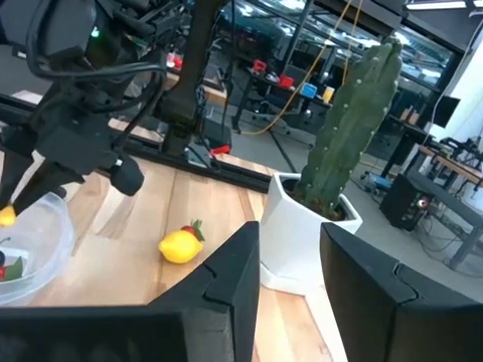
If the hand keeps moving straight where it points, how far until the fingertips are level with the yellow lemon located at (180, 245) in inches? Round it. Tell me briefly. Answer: 11 inches ahead.
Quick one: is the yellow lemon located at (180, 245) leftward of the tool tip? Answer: Yep
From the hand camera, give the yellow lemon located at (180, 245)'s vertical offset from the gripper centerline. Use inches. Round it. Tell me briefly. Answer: 7 inches down in the wrist view.
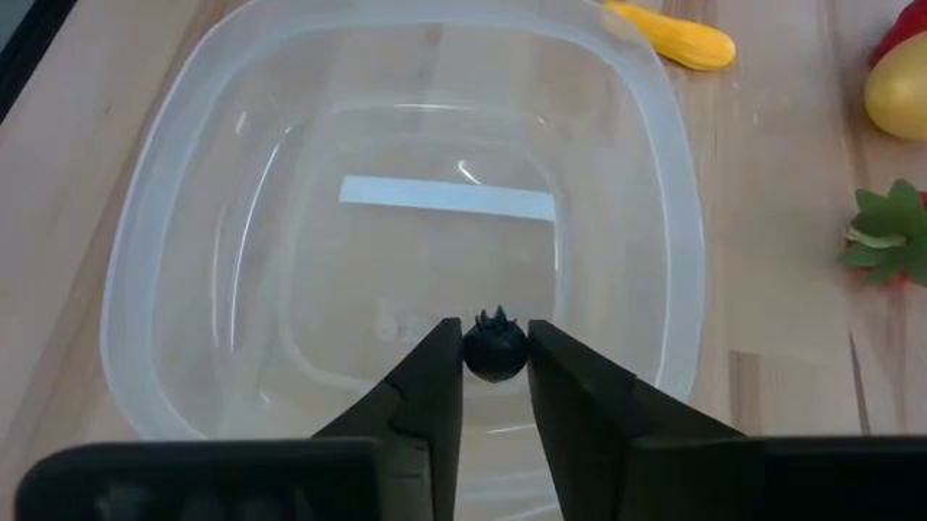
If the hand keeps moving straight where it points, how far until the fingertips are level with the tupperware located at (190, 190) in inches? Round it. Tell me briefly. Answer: 4 inches ahead.
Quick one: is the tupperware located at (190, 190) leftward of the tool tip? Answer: Yep
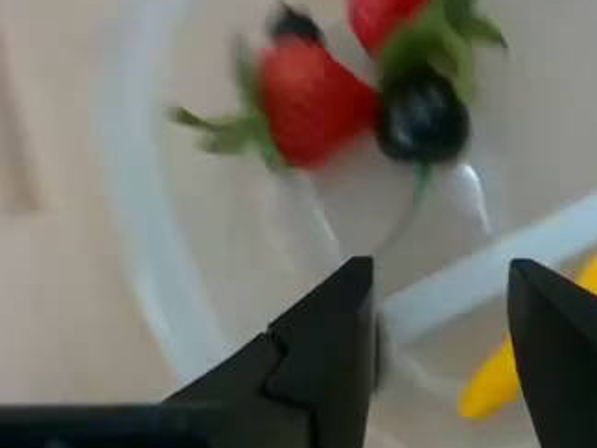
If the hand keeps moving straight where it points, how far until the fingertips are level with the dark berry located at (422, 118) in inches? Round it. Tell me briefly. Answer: 2 inches ahead.
